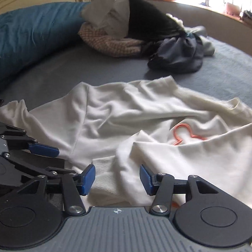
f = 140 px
From the teal quilt at (12, 37) to the spot at (77, 94) it is 46.6cm.
The depth at the spot at (228, 173) is 20.6cm.
The real-world distance between the spot at (25, 63) and the spot at (226, 110) is approximately 71.2cm.
Seen from the camera, of the spot at (87, 60) and the spot at (226, 110) the further one is the spot at (87, 60).
